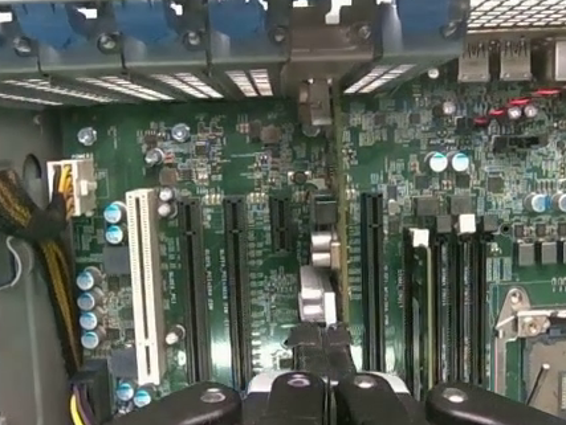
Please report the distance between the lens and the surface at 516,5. Approximately 15.7 cm
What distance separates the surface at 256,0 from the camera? Approximately 10.9 cm
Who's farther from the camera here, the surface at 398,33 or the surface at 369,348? The surface at 369,348
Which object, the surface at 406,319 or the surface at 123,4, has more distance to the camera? The surface at 406,319
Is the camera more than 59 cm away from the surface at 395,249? No
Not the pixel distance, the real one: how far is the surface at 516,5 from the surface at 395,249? Approximately 11.7 cm
